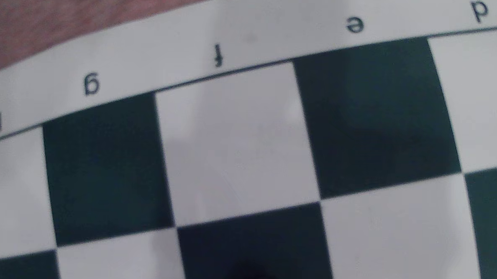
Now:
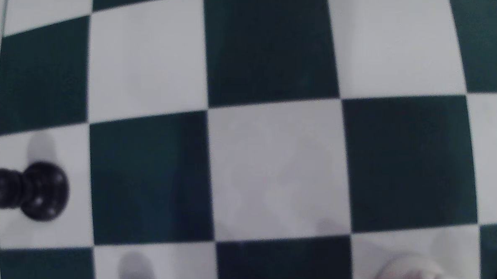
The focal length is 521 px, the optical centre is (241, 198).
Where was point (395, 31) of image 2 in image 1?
[404, 258]
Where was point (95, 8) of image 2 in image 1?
[59, 243]
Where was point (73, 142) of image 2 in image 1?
out of view
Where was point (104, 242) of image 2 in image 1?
out of view
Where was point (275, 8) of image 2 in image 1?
[263, 246]
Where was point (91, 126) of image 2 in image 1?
out of view
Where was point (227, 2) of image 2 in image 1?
[206, 240]
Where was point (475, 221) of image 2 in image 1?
out of view
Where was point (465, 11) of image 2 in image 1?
[488, 212]
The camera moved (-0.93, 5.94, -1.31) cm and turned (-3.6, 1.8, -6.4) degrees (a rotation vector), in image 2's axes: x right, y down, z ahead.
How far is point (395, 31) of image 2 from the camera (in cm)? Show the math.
In image 1: (404, 258)
Lens distortion: too large to triangulate
Depth by eye ≈ 13.5 cm
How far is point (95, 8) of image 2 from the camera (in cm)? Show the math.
In image 1: (59, 243)
Lens distortion: too large to triangulate
Depth by eye ≈ 15.0 cm
